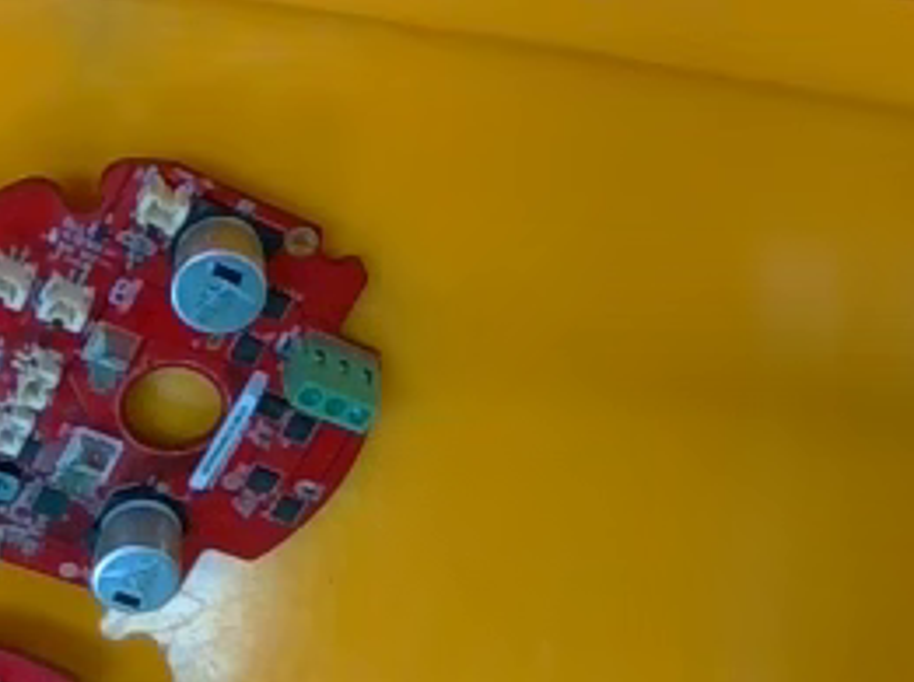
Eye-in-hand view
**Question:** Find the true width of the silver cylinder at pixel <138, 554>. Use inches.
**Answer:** 0.6 inches

